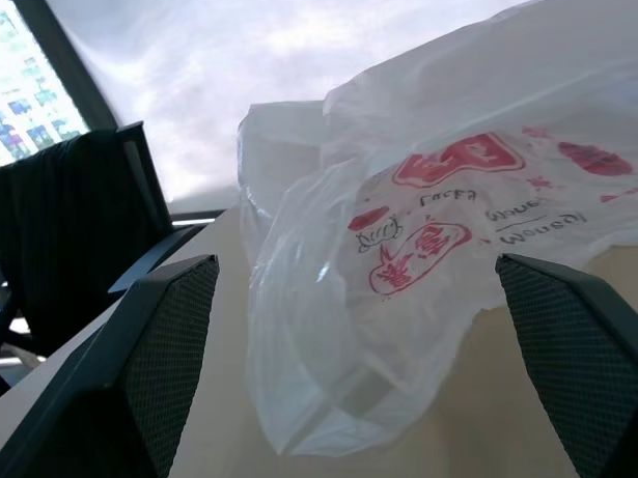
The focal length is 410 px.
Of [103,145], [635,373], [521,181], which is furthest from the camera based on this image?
[103,145]

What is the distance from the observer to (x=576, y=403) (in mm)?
73

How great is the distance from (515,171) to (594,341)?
169 mm

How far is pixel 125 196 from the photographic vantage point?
2.708 feet

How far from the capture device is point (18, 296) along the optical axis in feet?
2.804

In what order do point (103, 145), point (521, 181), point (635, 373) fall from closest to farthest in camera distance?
point (635, 373)
point (521, 181)
point (103, 145)

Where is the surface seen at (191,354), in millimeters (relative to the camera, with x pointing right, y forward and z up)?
(-26, 82, -23)

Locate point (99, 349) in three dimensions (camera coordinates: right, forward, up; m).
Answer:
(-0.034, 0.062, -0.017)

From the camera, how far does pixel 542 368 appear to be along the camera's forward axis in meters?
0.086

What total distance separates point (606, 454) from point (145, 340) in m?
0.076

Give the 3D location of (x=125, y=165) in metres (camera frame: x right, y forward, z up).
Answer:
(-0.390, 0.820, 0.148)

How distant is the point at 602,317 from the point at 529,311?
2.3 cm

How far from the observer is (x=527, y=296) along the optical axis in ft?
0.294

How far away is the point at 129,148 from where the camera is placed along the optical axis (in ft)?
2.682

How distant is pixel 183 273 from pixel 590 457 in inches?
3.20

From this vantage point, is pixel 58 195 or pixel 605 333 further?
pixel 58 195

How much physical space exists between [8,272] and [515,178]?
99.5cm

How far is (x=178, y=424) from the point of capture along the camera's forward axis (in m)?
0.074

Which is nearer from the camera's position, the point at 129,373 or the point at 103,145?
the point at 129,373

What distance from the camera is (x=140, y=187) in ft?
2.711

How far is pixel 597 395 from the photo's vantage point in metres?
0.067
